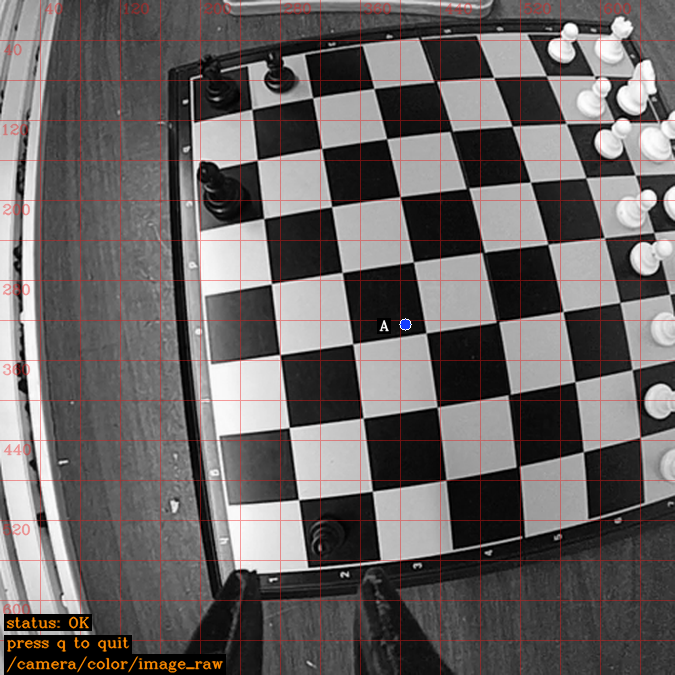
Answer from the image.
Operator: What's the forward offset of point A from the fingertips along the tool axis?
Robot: Approximately 122 mm
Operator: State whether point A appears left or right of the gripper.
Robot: Right
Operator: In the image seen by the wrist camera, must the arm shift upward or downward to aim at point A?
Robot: Up
